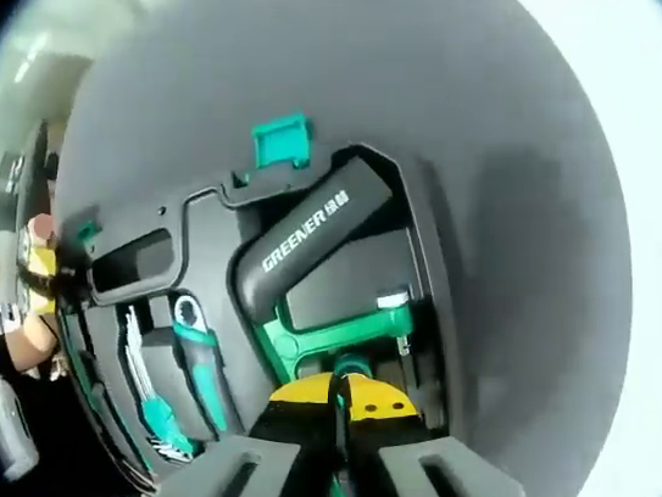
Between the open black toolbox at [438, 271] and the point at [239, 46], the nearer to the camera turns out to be the open black toolbox at [438, 271].
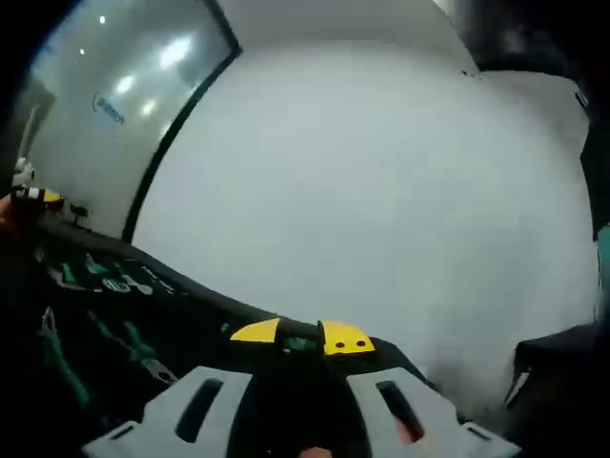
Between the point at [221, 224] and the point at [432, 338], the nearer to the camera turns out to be the point at [432, 338].
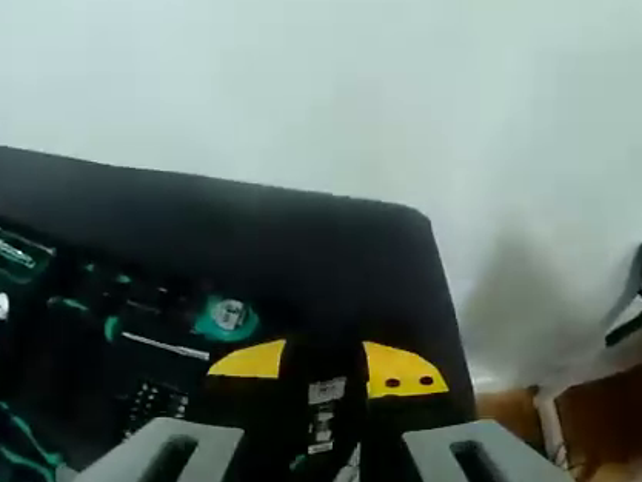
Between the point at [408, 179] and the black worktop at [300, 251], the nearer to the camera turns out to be the black worktop at [300, 251].
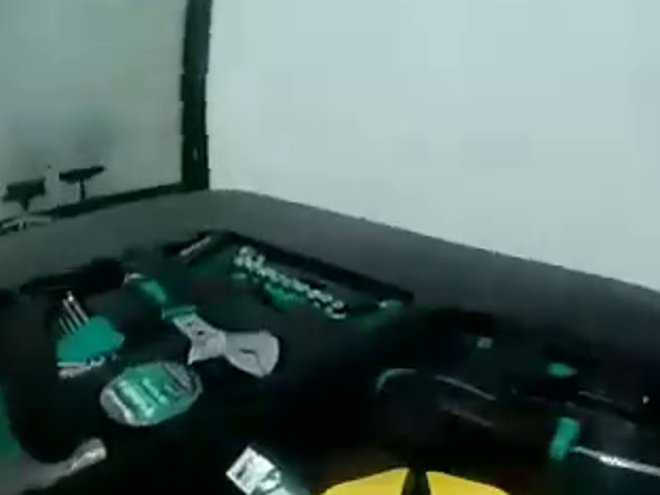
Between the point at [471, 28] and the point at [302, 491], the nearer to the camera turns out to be the point at [302, 491].
